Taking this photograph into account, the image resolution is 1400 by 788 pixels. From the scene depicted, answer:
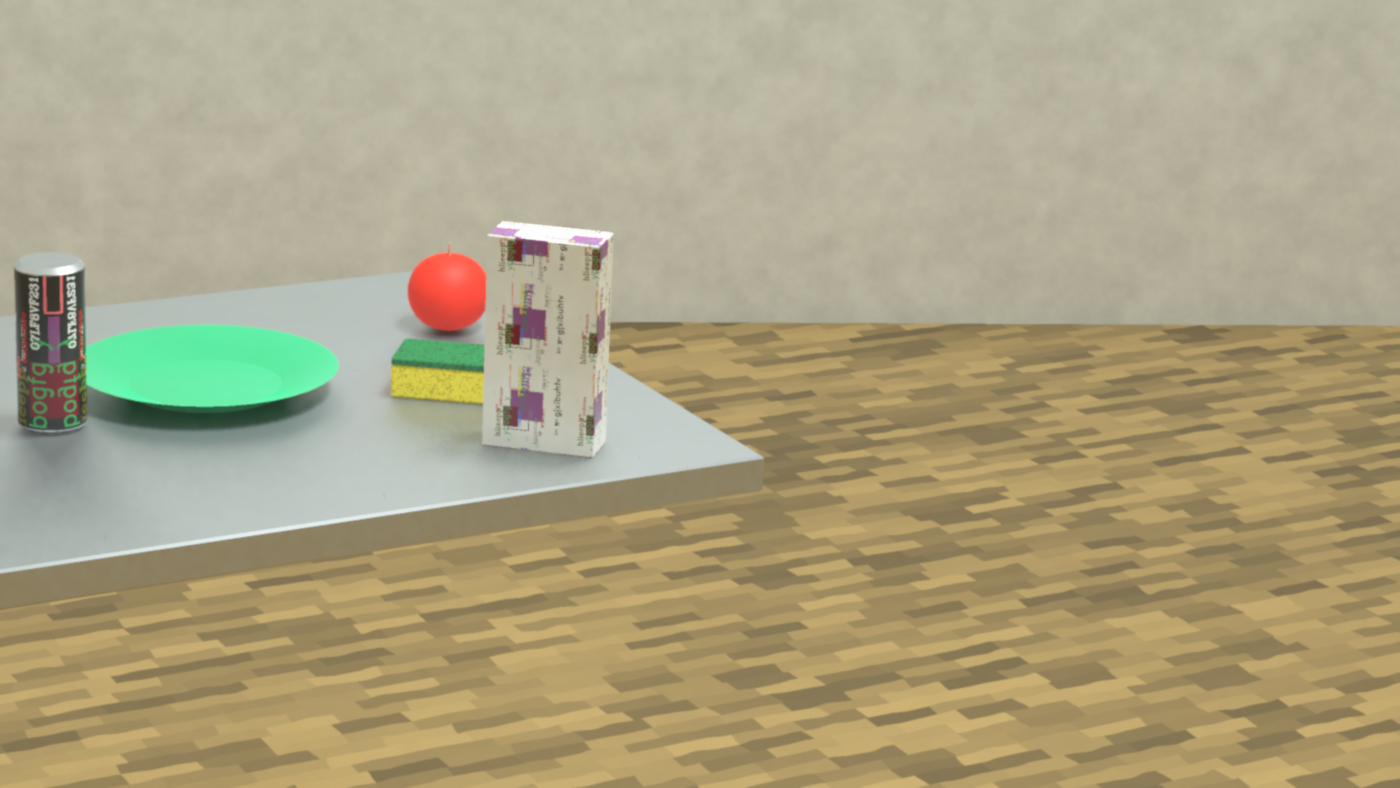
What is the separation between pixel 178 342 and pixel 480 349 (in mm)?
260

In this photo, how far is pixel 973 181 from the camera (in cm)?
526.1

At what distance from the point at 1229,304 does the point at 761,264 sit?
31.73 inches

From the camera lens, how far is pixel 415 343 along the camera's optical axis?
2.616 meters

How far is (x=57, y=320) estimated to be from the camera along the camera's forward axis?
2433mm

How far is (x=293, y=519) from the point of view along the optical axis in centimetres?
231.6

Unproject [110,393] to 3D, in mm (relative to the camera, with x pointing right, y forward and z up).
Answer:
(-463, 2503, 0)

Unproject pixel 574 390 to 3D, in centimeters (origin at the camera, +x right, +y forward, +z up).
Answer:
(-9.7, 245.6, 0.3)

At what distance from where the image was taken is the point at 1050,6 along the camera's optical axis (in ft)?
17.002

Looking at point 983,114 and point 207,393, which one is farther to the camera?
point 983,114

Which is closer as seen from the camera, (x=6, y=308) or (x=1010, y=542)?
(x=1010, y=542)

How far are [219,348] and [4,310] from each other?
101.10 inches

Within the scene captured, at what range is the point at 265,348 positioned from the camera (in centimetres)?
265.5

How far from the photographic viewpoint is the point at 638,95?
514.2 centimetres

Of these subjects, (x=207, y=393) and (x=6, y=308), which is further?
(x=6, y=308)

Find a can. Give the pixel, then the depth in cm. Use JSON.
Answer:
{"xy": [50, 343], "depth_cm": 243.7}

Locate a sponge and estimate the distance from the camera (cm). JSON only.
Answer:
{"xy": [438, 371], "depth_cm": 257.5}

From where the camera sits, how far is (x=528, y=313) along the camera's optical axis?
8.021 ft

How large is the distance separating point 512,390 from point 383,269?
274.6 centimetres
